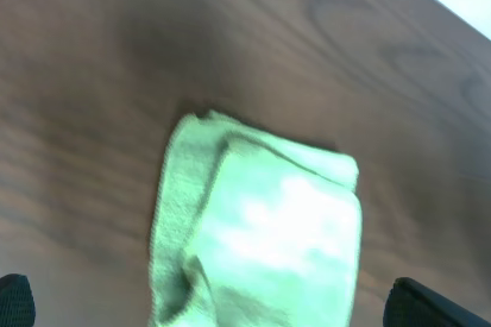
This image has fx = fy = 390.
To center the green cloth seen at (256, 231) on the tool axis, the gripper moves 3 cm to the right and 8 cm down.
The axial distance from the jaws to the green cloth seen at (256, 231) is 14 cm.
